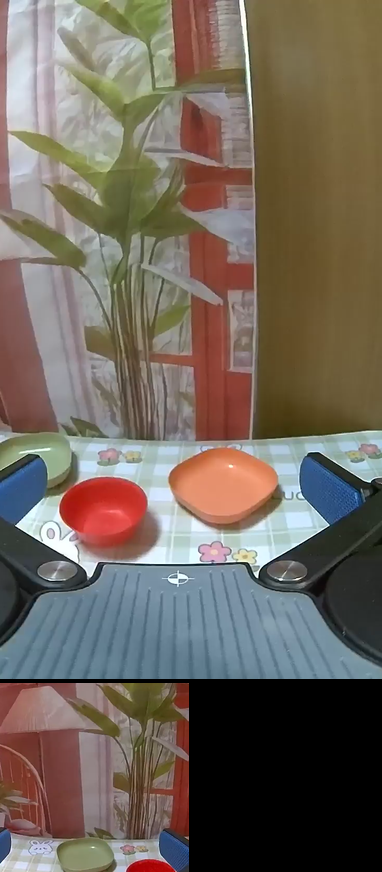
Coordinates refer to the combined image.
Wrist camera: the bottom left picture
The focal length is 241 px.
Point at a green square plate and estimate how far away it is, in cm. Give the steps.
Location: (85, 856)
Edges: (58, 861), (113, 851)
Size in the image = sqrt((113 - 58)**2 + (861 - 851)**2) = 56 px
True size ~ 14.0 cm
Distance = focal length * true size / size in the image = 241 * 14.0 / 56 = 60.2 cm
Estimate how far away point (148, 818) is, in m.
0.701
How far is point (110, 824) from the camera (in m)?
0.722
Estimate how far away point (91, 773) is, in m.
0.649
